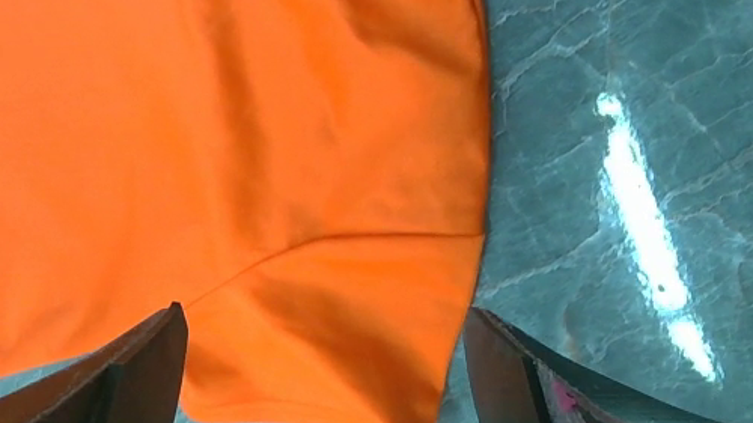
The left-right offset of the orange t-shirt at <142, 94> with respect to the end effector is 3.6 inches to the left.
The axial distance from the jaws to the orange t-shirt at <142, 94> is 6.5 inches.
